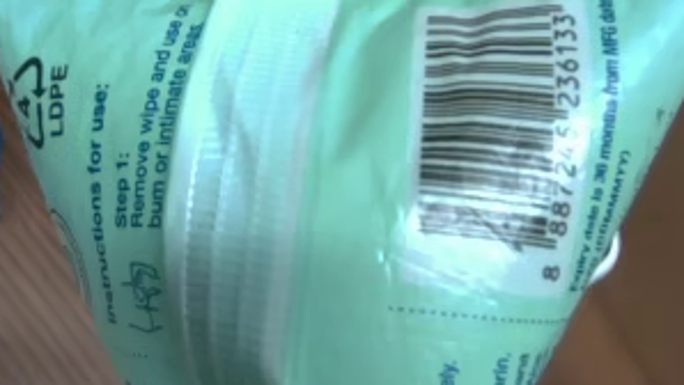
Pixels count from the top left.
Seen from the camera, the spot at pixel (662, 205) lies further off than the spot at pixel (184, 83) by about 0.424 meters.
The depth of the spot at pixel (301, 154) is 0.068 meters.
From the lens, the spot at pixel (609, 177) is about 0.069 meters away.
